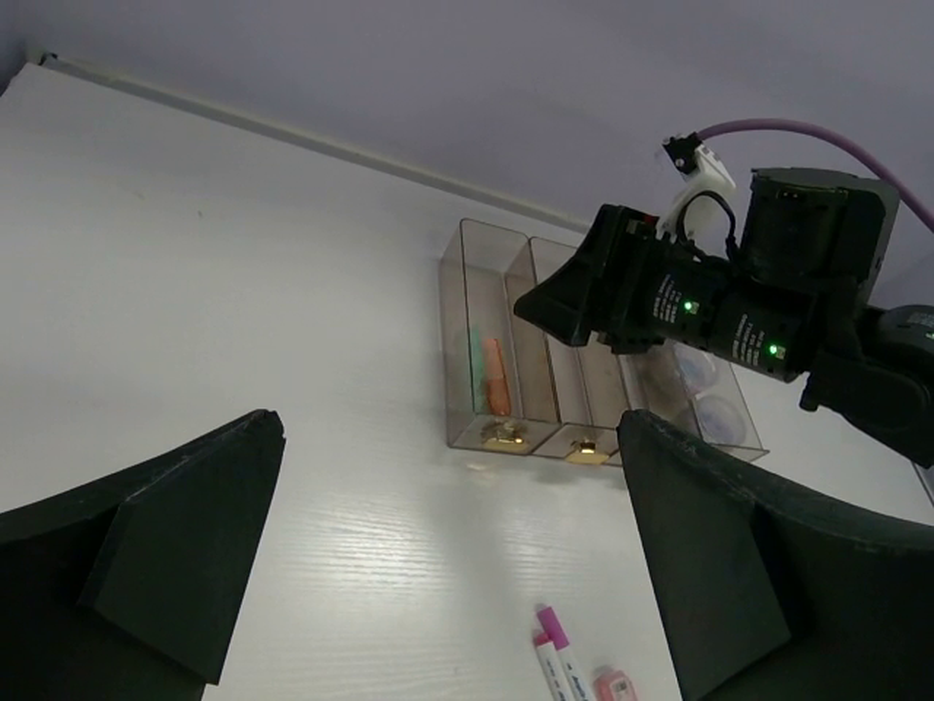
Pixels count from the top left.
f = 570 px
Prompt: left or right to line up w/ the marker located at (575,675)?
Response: right

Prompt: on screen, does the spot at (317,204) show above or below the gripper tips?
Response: above

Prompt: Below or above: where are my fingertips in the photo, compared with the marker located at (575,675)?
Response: above

